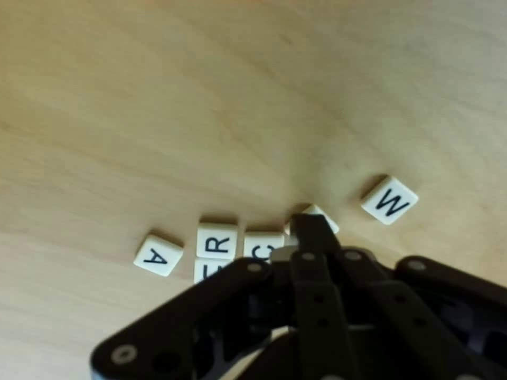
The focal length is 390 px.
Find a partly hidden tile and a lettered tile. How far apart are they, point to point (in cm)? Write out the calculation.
Partly hidden tile: pixel (202, 267), depth: about 18.8 cm
Lettered tile: pixel (392, 198), depth: about 16.9 cm
Gap across the image: about 9.1 cm
Depth gap = 18.8 - 16.9 = 1.9 cm
Straight-line distance = sqrt(gap across the image^2 + depth gap^2) = sqrt(9.1^2 + 1.9^2) = 9.3 cm
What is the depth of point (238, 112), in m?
0.151
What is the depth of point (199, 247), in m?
0.182
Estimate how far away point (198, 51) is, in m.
0.139
